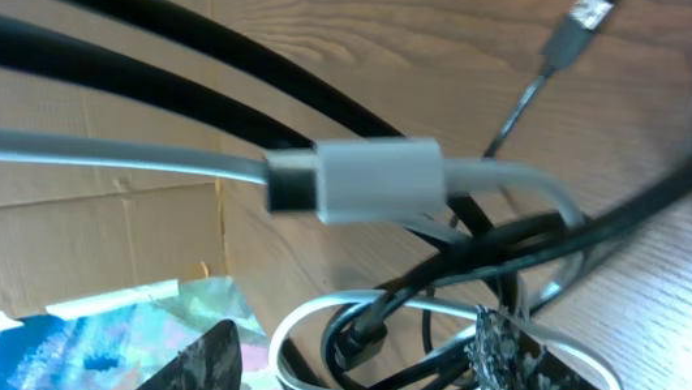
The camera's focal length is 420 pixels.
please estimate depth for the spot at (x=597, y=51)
~184 mm
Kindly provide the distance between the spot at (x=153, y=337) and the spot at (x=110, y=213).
~295 mm
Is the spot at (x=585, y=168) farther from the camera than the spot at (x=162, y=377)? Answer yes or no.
yes
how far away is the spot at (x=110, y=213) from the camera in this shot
~777 mm
